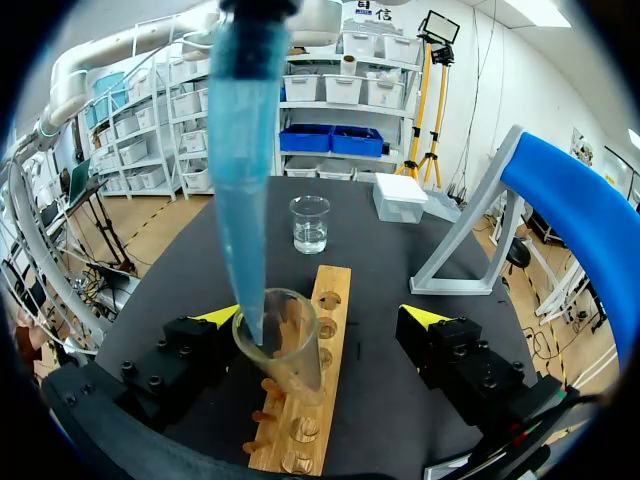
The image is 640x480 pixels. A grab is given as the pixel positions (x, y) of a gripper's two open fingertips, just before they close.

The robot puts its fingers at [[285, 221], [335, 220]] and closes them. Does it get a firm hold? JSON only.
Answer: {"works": true}

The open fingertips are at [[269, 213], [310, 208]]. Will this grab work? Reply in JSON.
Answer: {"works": false, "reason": "slips"}

